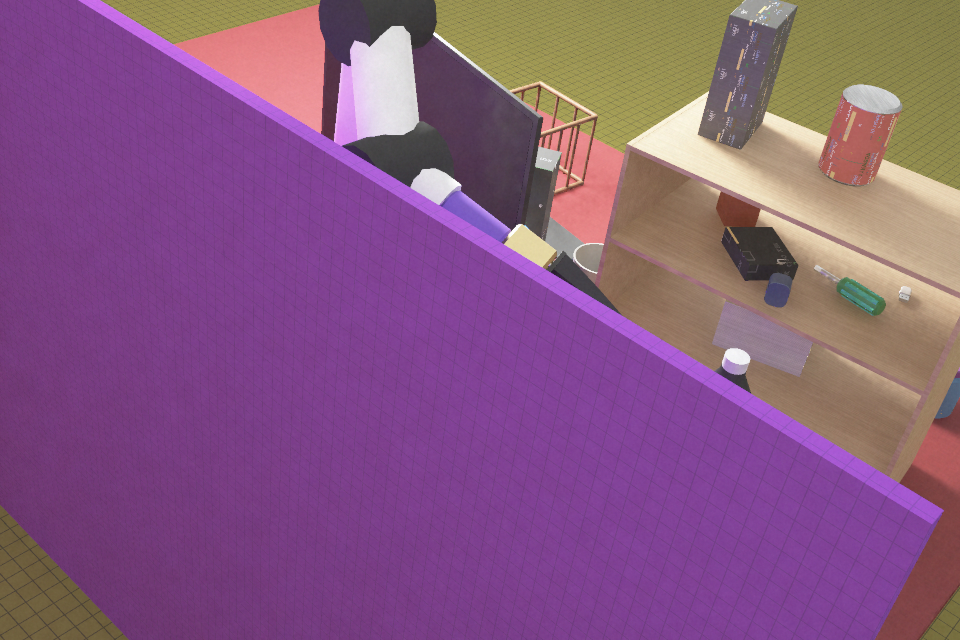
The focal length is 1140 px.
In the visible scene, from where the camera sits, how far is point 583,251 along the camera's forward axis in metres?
1.89

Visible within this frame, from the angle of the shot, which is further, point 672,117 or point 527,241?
point 672,117

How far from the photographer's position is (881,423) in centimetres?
154.2

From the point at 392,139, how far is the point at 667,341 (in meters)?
0.57

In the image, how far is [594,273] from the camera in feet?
5.99

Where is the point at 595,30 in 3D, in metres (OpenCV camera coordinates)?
(0.452, -1.134, 4.472)

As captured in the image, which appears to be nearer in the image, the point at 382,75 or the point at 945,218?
the point at 382,75

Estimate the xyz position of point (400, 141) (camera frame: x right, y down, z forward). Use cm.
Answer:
(-8.7, -19.5, 124.8)

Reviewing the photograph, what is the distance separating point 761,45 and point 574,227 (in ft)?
2.43

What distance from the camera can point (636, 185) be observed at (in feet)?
5.09

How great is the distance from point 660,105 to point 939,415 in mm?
2401

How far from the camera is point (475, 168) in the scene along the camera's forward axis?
1.56 metres

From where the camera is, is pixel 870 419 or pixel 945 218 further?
pixel 870 419

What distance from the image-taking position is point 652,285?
1735 millimetres

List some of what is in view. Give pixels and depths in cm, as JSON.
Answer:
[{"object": "screwdriver", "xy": [856, 293], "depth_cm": 149.1}]

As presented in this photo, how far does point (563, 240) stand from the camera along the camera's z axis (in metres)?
2.06

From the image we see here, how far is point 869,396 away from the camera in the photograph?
5.200 feet

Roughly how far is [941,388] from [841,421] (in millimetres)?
133
